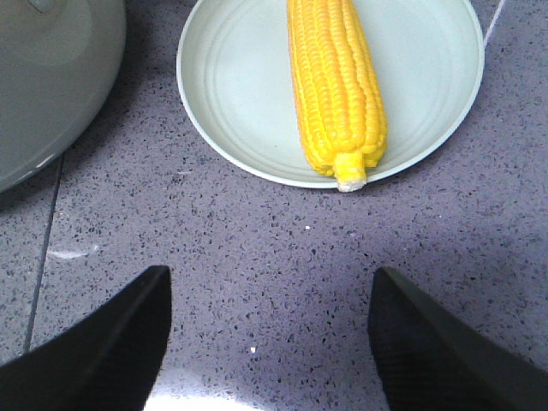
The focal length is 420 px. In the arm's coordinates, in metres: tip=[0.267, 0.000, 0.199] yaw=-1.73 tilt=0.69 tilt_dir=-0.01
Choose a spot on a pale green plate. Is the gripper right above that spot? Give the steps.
Pale green plate: pixel (241, 95)
Where the gripper would land: (298, 312)
Error right in the picture ~ -0.038 m
Error up in the picture ~ 0.143 m
Picture right, in the arm's axes = (cos(yaw), sin(yaw)) = (cos(-1.73), sin(-1.73)) = (-0.159, -0.987)
Picture up, in the arm's axes = (-sin(yaw), cos(yaw)) = (0.987, -0.159)
Move = error right * picture right + error up * picture up = -0.038 * (-0.159, -0.987) + 0.143 * (0.987, -0.159) = (0.147, 0.015) m
Target = tip + move = (0.267, 0.000) + (0.147, 0.015) = (0.414, 0.015) m
Distance to move = sqrt(0.147**2 + 0.015**2) = 0.148 m
Lined up (within 0.02 m)? 0.148 >= 0.02, so no
